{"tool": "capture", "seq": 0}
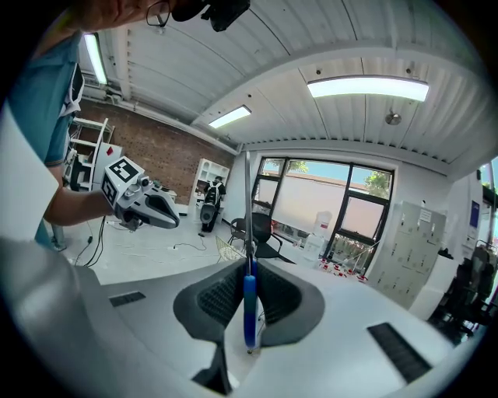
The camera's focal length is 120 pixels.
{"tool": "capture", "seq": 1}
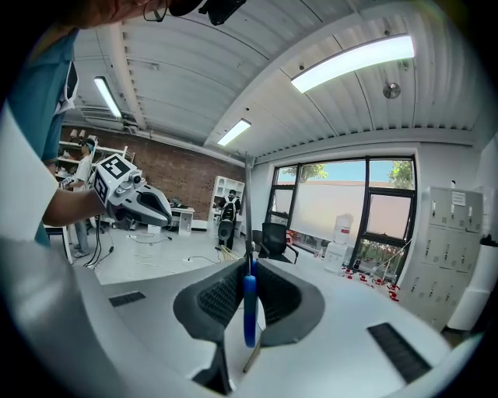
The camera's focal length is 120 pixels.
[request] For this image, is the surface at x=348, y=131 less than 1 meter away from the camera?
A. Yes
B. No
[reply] B. No
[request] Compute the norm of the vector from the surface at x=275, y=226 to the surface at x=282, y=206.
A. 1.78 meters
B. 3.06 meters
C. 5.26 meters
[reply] A. 1.78 meters
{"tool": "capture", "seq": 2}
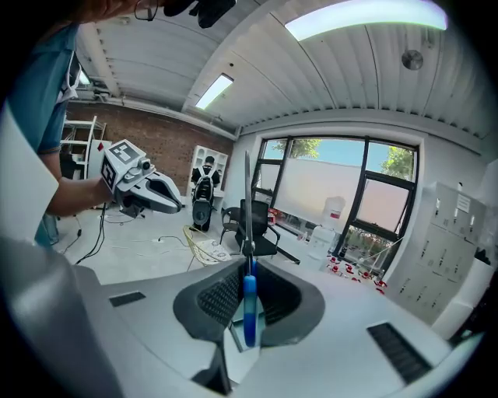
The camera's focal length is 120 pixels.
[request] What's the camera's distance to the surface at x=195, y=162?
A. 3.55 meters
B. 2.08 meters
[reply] A. 3.55 meters
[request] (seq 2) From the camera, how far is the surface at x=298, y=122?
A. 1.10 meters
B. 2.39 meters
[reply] B. 2.39 meters
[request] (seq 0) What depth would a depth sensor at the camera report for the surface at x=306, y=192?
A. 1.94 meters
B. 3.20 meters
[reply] B. 3.20 meters
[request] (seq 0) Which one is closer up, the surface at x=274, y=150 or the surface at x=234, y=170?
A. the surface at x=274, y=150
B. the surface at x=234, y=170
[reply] A. the surface at x=274, y=150
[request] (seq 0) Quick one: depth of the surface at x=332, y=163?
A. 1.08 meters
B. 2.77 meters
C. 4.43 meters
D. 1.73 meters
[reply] B. 2.77 meters
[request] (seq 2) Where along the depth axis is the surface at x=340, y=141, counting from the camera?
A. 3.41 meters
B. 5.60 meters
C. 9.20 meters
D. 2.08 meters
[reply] D. 2.08 meters
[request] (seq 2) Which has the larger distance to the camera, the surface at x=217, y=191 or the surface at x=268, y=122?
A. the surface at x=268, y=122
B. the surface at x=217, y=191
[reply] B. the surface at x=217, y=191
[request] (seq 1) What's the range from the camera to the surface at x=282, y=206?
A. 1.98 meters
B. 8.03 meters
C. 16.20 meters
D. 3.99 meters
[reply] D. 3.99 meters
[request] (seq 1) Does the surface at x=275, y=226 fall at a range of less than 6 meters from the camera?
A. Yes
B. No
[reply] A. Yes
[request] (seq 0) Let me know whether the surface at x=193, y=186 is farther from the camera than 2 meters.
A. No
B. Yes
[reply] B. Yes
